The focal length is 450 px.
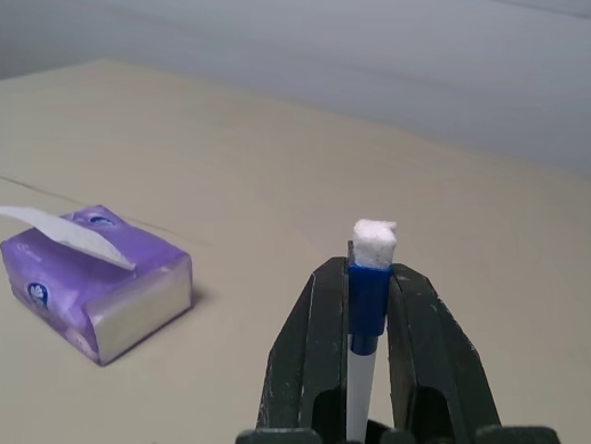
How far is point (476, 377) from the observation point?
81 mm

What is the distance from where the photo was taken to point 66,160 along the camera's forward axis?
2.001 feet

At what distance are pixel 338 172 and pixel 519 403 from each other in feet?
1.46

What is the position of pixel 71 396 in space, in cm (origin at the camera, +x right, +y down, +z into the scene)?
(-15.7, 12.2, 31.5)

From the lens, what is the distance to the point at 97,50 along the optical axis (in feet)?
5.17

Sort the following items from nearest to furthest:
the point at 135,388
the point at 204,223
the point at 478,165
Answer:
1. the point at 135,388
2. the point at 204,223
3. the point at 478,165

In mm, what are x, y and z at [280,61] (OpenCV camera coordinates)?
(-43, -485, 1381)

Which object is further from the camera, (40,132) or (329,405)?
(40,132)

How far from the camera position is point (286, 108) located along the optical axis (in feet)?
3.20

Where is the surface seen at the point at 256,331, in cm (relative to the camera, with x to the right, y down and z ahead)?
(-3.4, 9.7, 39.6)

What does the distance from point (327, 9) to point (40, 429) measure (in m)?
1.25

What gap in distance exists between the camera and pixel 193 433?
0.30 meters

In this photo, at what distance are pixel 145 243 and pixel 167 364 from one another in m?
0.10

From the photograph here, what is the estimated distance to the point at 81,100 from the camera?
814 millimetres

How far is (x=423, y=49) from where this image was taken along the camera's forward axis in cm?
122.9

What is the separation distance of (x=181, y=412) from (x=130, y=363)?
0.06 meters

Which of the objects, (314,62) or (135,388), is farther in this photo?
(314,62)

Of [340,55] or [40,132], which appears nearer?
[40,132]

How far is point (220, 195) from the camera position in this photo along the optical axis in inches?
23.52

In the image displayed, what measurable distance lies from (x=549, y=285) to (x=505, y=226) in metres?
0.14

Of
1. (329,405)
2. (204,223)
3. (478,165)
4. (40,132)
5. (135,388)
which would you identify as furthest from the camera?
(478,165)

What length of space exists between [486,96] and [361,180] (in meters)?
0.72

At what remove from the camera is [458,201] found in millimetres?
707
